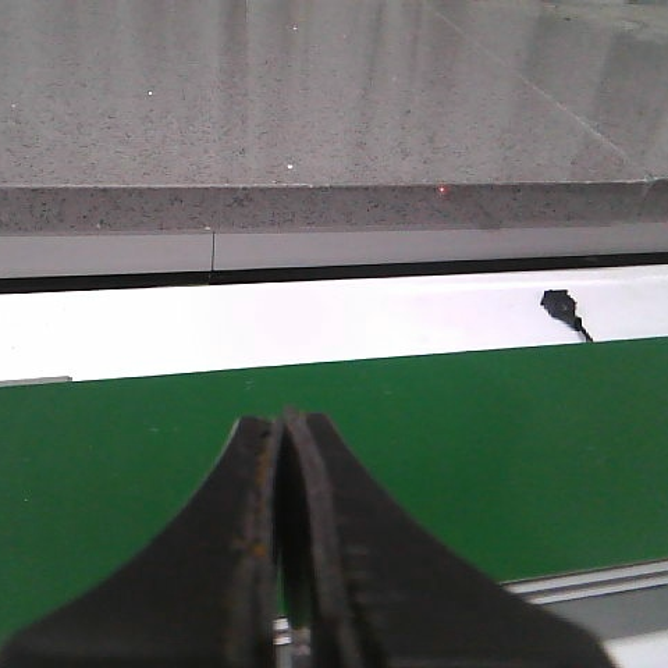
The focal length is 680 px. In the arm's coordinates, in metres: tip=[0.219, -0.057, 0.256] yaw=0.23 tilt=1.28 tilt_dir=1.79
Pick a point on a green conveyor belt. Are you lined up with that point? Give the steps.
Green conveyor belt: at (562, 458)
Where the gripper would land, going straight down: below the picture
Offset right in the picture ≈ 0.169 m
Offset up in the picture ≈ 0.172 m
Picture right, in the arm's axes = (cos(yaw), sin(yaw)) = (cos(0.23), sin(0.23)) = (0.974, 0.228)
Picture up, in the arm's axes = (-sin(yaw), cos(yaw)) = (-0.228, 0.974)
Move = offset right × picture right + offset up × picture up = 0.169 × (0.974, 0.228) + 0.172 × (-0.228, 0.974) = (0.125, 0.206) m
New position = tip + move = (0.219, -0.057) + (0.125, 0.206) = (0.344, 0.149) m
Length of the move = √(0.125² + 0.206²) = 0.241 m
Lined up (within 0.02 m)? 0.241 ≥ 0.02, so no
